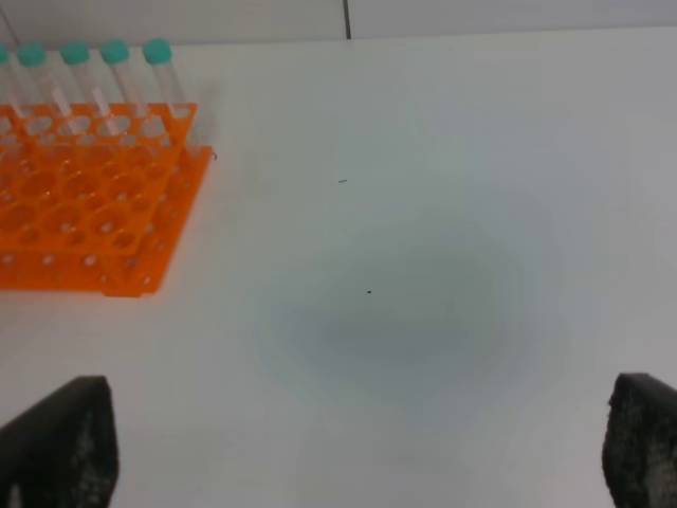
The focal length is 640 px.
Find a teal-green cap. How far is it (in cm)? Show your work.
Pixel: (156, 50)
Edges: (143, 53), (170, 50)
Size in the image = sqrt((170 - 143)^2 + (53 - 50)^2) = 27 px
Actual size: about 2.1 cm
Distance from the camera = focal length * actual size / size in the image = 640 * 2.1 / 27 = 49.8 cm
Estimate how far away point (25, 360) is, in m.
0.459
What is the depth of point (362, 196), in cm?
53.8
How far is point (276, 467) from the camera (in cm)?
38.7
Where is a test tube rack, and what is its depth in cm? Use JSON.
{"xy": [95, 203], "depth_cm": 48.5}
